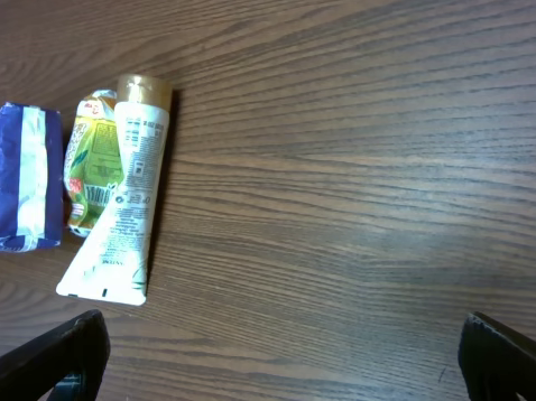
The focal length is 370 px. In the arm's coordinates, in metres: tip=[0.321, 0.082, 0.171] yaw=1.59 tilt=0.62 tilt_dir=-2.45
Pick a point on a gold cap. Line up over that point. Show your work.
Gold cap: at (141, 89)
Spot straight below the gripper: (385, 257)
Offset right in the picture ≈ -0.199 m
Offset up in the picture ≈ 0.137 m
Picture right, in the arm's axes = (cos(yaw), sin(yaw)) = (cos(1.59), sin(1.59)) = (-0.019, 1.000)
Picture up, in the arm's axes = (-sin(yaw), cos(yaw)) = (-1.000, -0.019)
Move = offset right · picture right + offset up · picture up = -0.199 · (-0.019, 1.000) + 0.137 · (-1.000, -0.019) = (-0.133, -0.202) m
New position = tip + move = (0.321, 0.082) + (-0.133, -0.202) = (0.188, -0.120) m
Distance to move = √((-0.133)² + (-0.202)²) = 0.242 m
Lined up to begin with (within 0.02 m)? 0.242 ≥ 0.02, so no
